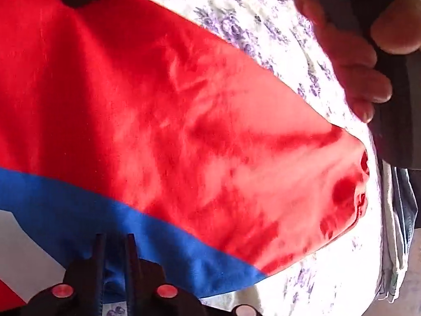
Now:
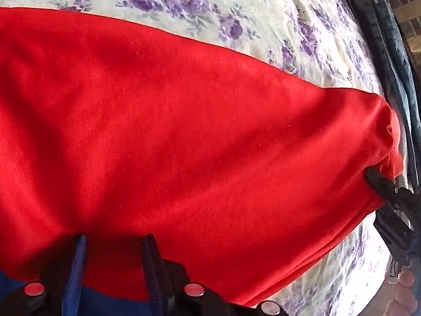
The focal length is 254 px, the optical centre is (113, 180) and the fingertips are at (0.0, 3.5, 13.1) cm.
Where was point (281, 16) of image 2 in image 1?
[298, 67]
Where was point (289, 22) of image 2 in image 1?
[302, 71]
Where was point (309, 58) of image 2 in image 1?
[315, 98]
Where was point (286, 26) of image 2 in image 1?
[300, 74]
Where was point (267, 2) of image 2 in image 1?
[289, 55]
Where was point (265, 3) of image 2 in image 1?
[288, 56]
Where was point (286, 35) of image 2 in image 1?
[300, 80]
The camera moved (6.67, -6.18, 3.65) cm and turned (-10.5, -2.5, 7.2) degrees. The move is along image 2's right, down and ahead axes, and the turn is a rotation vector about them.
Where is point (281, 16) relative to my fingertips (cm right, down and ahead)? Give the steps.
Same point in image 1: (298, 67)
Lens distortion: too large to triangulate
Depth by eye ≈ 15.0 cm
Right of the camera ≈ 14.7 cm
Down from the camera ≈ -14.3 cm
Offset = (right, down, depth) - fingertips = (14.7, -14.3, 15.0) - (0.0, 3.5, 13.1) = (14.7, -17.8, 1.9) cm
Between the fingers? no
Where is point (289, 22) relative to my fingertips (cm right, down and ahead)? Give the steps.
Same point in image 1: (302, 71)
Lens distortion: too large to triangulate
Depth by eye ≈ 15.3 cm
Right of the camera ≈ 15.8 cm
Down from the camera ≈ -14.2 cm
Offset = (right, down, depth) - fingertips = (15.8, -14.2, 15.3) - (0.0, 3.5, 13.1) = (15.8, -17.7, 2.2) cm
Between the fingers? no
